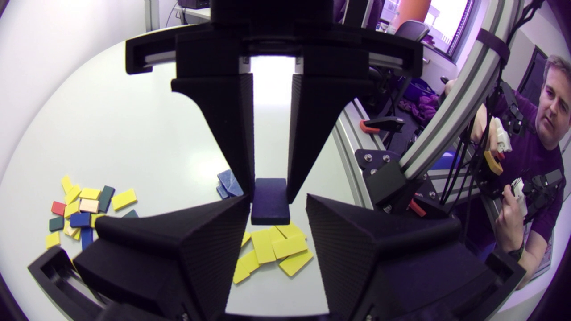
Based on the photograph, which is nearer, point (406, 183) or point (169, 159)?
point (406, 183)

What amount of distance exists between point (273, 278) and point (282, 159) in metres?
0.186

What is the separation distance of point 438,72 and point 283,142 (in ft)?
11.768

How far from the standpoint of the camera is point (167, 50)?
3.29 inches

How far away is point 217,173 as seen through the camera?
0.953ft

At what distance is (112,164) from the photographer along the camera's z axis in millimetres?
256

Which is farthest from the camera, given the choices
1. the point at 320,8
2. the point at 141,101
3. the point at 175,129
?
the point at 141,101

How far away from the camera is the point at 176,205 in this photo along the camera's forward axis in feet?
0.794

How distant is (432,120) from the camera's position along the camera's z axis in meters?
0.180

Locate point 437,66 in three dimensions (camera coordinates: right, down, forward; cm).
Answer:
(266.0, -131.3, 237.8)

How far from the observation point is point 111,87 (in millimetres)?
389

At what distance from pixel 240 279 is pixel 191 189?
14.0 centimetres

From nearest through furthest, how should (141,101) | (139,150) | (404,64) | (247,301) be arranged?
(404,64)
(247,301)
(139,150)
(141,101)

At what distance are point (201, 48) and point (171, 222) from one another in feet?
0.234

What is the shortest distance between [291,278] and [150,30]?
1.078 meters

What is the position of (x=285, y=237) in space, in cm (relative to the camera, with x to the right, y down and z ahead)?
(1.1, 11.6, 23.8)

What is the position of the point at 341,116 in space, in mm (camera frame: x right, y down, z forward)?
(126, -57, 376)

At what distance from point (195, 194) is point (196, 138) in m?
0.107

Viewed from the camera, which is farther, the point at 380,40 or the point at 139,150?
the point at 139,150

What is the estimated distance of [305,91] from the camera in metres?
0.079

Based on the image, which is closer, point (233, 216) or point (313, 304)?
point (233, 216)

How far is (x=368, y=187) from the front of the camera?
264 mm

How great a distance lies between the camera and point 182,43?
0.072 meters
